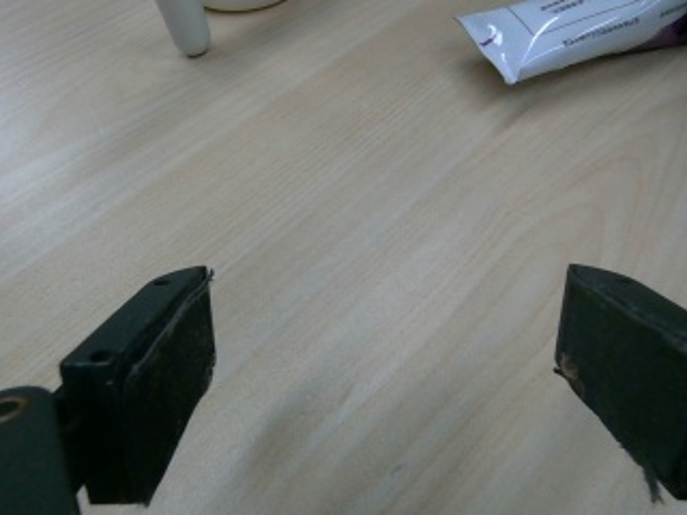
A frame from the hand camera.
The z-distance from the camera to point (28, 335) is 14 cm.
Checking point (533, 245) against point (243, 95), the farther from the camera turns out to be point (243, 95).
The estimated depth of point (230, 198) from the camera is 17 cm.
Along the camera's viewing axis, point (271, 215) is 16 cm out.
From the viewpoint, point (97, 71) is farther than point (374, 288) by approximately 7 cm.
